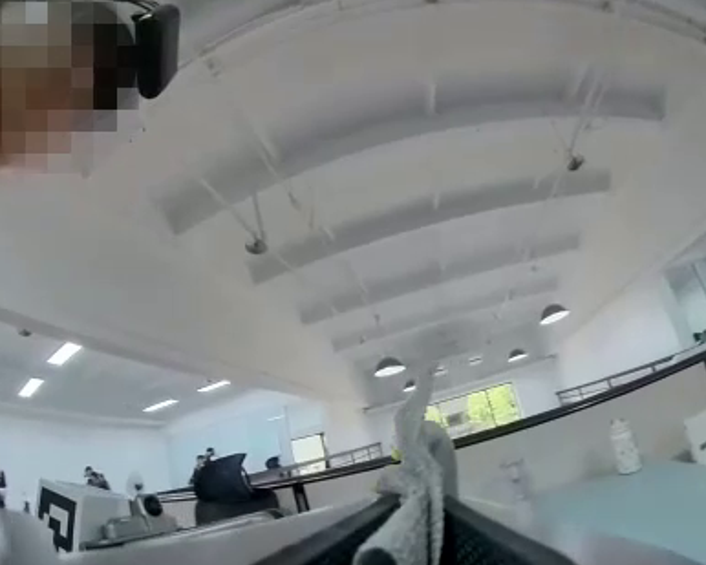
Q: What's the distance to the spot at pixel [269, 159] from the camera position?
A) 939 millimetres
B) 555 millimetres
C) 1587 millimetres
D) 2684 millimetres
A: D
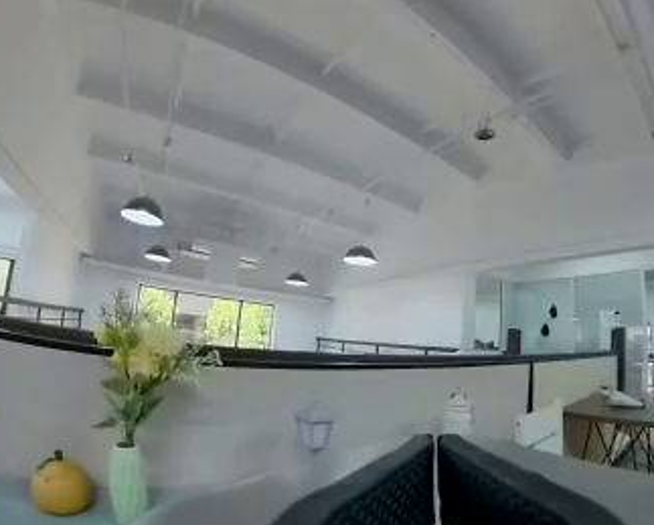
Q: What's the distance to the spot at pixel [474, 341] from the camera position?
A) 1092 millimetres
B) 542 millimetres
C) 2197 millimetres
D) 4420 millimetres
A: D
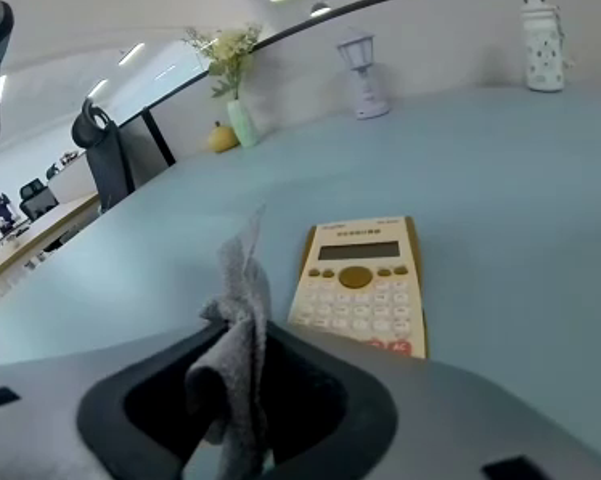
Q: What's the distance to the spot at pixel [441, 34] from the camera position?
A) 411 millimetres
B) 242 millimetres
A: A
